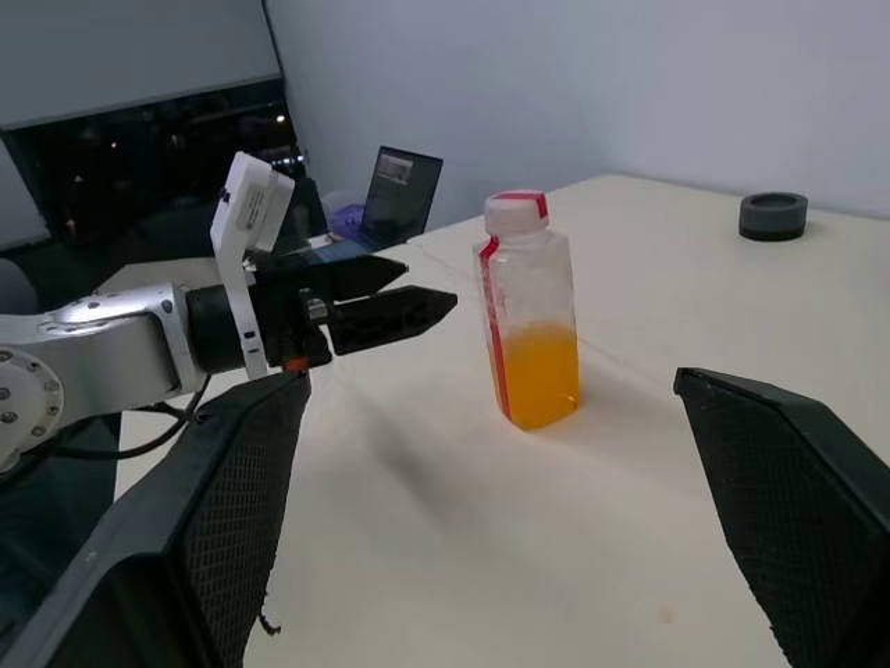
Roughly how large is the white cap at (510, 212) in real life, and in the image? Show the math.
Physical size ≈ 3.6 cm
Edge pixels: (485, 215), (546, 209)
Size in pixels = √((546 − 485)² + (215 − 209)²) = 61 px
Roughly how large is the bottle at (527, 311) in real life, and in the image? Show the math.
Physical size ≈ 16.0 cm
Edge pixels: (516, 190), (539, 426)
Size in pixels = √((539 − 516)² + (426 − 190)²) = 237 px
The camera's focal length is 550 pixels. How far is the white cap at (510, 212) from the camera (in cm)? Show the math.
Distance = focal length × physical size / size in pixels = 550 × 3.6 / 61 = 32.5 cm
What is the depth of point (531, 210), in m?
0.323
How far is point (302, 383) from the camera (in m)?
0.097
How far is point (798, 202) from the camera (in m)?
0.575
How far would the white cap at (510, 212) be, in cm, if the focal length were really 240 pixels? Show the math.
Distance = focal length × physical size / size in pixels = 240 × 3.6 / 61 = 14.2 cm
